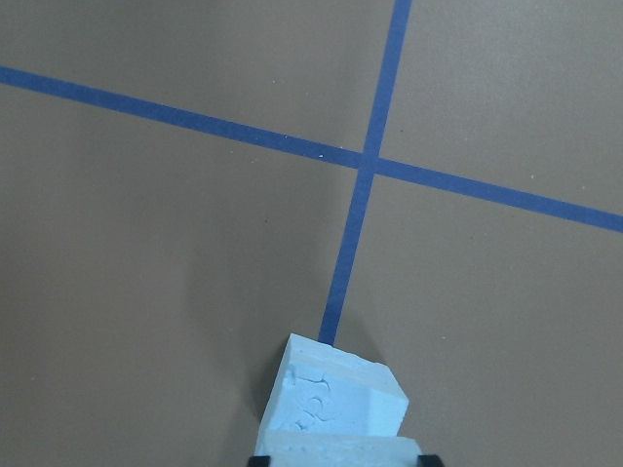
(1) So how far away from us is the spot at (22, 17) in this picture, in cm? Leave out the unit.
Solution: 26.4
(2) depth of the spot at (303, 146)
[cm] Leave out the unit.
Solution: 26.8
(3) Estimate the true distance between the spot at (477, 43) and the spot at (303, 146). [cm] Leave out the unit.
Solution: 12.1
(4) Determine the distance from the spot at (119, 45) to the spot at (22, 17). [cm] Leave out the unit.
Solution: 5.9
